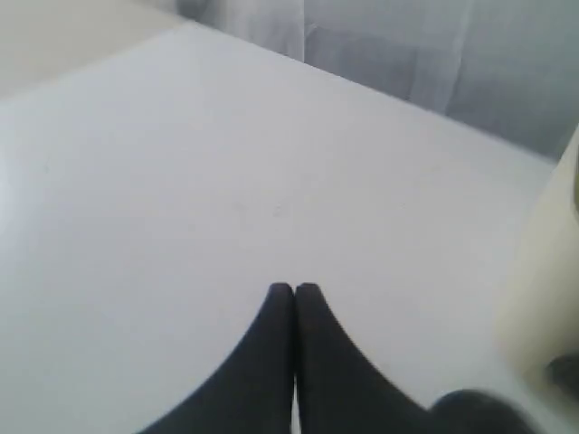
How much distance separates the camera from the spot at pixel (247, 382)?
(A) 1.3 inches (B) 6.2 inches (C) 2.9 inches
C
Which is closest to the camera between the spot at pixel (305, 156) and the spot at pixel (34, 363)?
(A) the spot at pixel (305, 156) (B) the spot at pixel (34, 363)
B
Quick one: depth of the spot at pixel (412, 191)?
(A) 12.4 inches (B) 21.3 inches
B
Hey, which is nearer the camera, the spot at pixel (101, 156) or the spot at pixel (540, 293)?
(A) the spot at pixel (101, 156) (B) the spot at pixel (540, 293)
B
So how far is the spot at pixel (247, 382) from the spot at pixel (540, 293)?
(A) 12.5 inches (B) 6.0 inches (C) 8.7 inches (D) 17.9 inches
A
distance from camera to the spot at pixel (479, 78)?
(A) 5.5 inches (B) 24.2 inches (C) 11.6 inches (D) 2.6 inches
B
